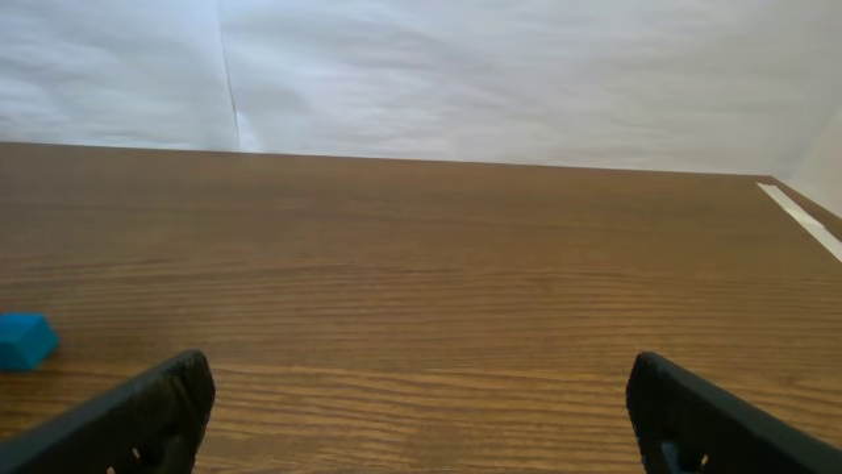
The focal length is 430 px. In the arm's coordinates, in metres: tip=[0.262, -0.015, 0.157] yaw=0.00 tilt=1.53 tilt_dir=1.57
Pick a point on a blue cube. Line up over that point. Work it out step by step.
Blue cube: pixel (24, 340)
Spot straight below the gripper: below the image
Offset right in the image ≈ -0.261 m
Offset up in the image ≈ 0.138 m
Image right, in the arm's axes = (cos(yaw), sin(yaw)) = (cos(0.00), sin(0.00)) = (1.000, 0.000)
Image up, in the arm's axes = (-sin(yaw), cos(yaw)) = (0.000, 1.000)
Move = offset right × image right + offset up × image up = -0.261 × (1.000, 0.000) + 0.138 × (0.000, 1.000) = (-0.261, 0.138) m
New position = tip + move = (0.262, -0.015) + (-0.261, 0.138) = (0.001, 0.123) m
Distance to move = √((-0.261)² + 0.138²) = 0.295 m
Lined up before moving (within 0.02 m)? 0.295 ≥ 0.02, so no
